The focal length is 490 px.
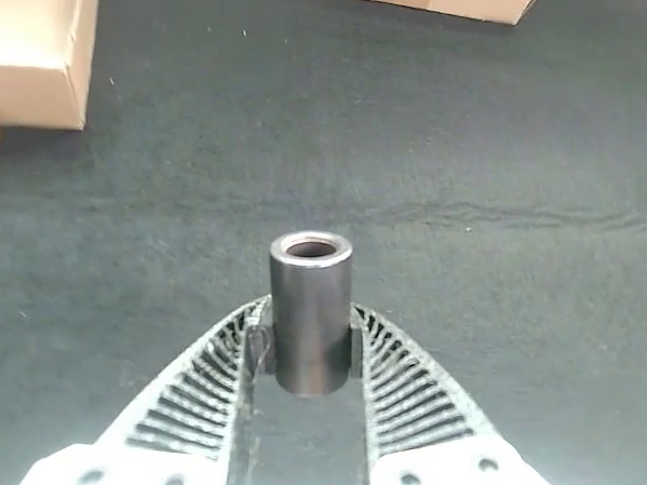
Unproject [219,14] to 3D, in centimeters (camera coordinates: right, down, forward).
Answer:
(-6.8, -14.9, 32.2)

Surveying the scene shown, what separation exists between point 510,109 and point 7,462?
0.35m

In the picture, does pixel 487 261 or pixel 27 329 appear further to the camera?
pixel 487 261

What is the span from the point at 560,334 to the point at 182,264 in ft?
0.62

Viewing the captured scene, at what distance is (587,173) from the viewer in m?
0.33

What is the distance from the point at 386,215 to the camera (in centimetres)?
26.7

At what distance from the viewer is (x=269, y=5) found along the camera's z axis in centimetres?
34.1

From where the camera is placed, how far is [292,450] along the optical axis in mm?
194

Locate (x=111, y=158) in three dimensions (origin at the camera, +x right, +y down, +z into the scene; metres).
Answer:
(-0.104, -0.042, 0.246)

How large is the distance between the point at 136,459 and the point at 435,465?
46 millimetres

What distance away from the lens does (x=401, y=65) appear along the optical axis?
1.125 feet

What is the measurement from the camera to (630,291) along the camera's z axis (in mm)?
270

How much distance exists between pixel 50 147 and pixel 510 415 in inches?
9.87

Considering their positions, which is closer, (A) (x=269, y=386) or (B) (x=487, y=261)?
(A) (x=269, y=386)

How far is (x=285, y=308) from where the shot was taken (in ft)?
0.37

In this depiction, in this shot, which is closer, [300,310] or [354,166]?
[300,310]

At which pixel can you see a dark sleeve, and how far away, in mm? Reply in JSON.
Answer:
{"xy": [312, 286], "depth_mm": 109}

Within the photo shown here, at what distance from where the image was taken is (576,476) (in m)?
0.21
